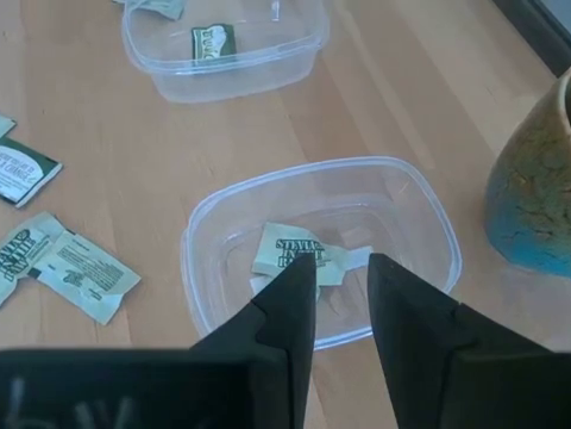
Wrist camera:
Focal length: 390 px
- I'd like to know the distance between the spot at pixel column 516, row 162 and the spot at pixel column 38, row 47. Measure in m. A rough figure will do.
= 0.37
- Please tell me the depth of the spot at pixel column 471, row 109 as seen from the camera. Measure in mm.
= 311
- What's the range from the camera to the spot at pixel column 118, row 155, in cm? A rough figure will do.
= 28
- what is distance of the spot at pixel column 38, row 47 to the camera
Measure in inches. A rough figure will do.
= 13
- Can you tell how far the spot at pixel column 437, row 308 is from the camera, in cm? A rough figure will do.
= 7
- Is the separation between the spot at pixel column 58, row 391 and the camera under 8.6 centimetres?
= Yes.
